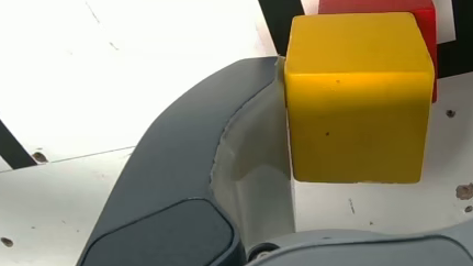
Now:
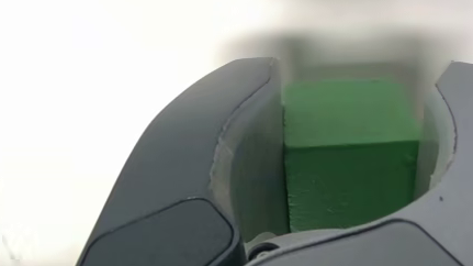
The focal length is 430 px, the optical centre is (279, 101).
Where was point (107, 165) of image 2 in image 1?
out of view
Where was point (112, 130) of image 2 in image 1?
out of view
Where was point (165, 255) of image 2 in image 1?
on the gripper
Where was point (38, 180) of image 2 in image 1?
out of view
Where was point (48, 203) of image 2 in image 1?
out of view
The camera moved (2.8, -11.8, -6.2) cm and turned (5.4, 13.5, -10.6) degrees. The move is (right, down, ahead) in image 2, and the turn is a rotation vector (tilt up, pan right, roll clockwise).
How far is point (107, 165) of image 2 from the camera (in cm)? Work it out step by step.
Match in image 1: out of view, so can't triangulate
Estimated depth ~ 22.0 cm
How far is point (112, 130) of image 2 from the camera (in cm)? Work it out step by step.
Match in image 1: out of view, so can't triangulate
Estimated depth ~ 21.0 cm
